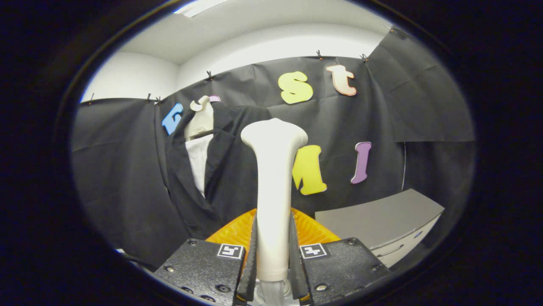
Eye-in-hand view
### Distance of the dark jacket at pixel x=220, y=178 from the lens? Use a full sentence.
In camera coordinates, the dark jacket at pixel x=220, y=178 has a depth of 32.8 centimeters.

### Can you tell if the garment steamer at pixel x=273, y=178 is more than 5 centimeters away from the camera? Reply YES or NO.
YES.

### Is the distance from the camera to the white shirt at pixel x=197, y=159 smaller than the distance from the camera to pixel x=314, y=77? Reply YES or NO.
YES.

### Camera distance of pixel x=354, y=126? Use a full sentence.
Pixel x=354, y=126 is at a depth of 69.2 centimeters.

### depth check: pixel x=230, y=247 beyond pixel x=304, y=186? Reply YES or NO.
NO.

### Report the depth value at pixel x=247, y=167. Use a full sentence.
Pixel x=247, y=167 appears at a camera distance of 32.8 centimeters.

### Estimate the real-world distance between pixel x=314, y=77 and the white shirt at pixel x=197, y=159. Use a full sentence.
The real-world distance between pixel x=314, y=77 and the white shirt at pixel x=197, y=159 is approximately 83.1 centimeters.

